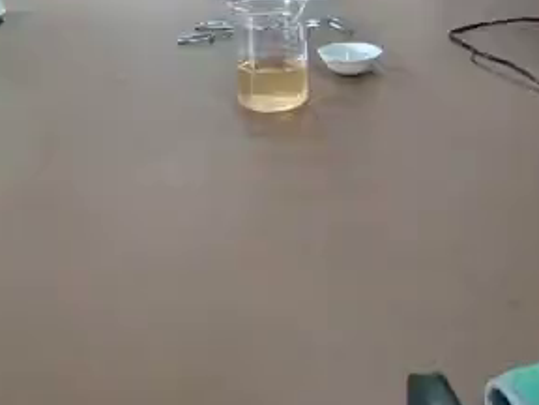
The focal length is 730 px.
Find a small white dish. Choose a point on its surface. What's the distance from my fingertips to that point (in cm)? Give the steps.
Where the fingertips would meet: at (200, 377), depth: about 15.6 cm
Small white dish: at (352, 59), depth: about 76.9 cm
Ahead = object depth - fingertip depth = 76.9 - 15.6 = 61.3 cm
Right of the fingertips: about 12.8 cm
Down from the fingertips: about -12.3 cm
Distance = sqrt(ahead^2 + right^2 + down^2) = sqrt(61.3^2 + 12.8^2 + (-12.3)^2) = 63.8 cm
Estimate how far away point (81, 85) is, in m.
0.812
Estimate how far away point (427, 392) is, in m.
0.129
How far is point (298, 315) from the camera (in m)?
0.383
